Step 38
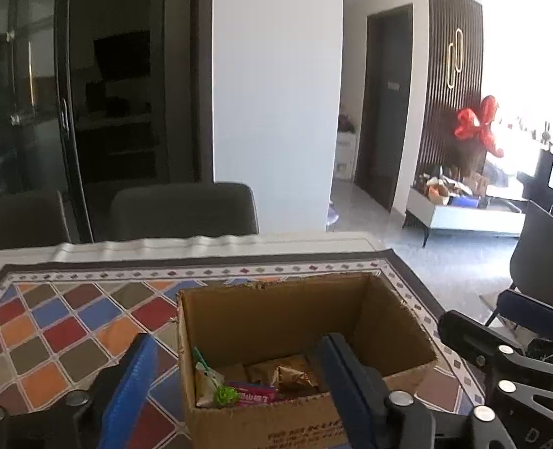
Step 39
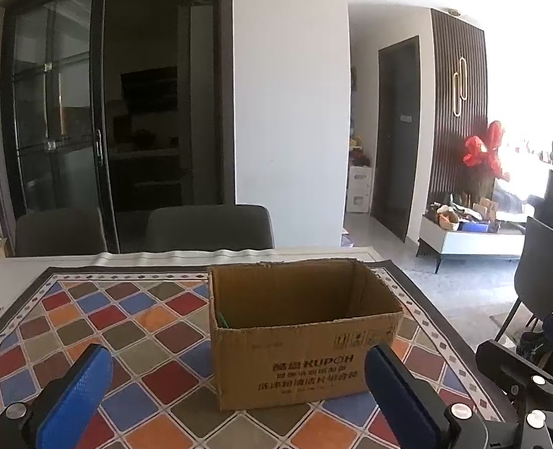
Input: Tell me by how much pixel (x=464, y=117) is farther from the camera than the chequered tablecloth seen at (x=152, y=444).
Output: 2004 mm
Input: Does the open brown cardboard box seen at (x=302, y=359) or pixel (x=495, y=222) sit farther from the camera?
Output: Pixel (x=495, y=222)
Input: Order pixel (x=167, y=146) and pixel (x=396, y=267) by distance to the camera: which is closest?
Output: Pixel (x=396, y=267)
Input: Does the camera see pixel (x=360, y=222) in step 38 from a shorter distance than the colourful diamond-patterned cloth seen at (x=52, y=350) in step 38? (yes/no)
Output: No
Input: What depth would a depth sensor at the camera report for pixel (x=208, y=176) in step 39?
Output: 1699 mm
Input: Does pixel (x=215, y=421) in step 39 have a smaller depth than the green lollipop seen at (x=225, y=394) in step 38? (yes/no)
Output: No
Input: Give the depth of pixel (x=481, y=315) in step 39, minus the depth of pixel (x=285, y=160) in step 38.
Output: 308 mm
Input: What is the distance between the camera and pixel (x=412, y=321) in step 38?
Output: 287 mm
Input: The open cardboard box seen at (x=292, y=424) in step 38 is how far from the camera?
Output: 219 mm
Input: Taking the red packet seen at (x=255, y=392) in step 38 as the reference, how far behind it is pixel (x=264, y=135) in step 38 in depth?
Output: 1084 mm
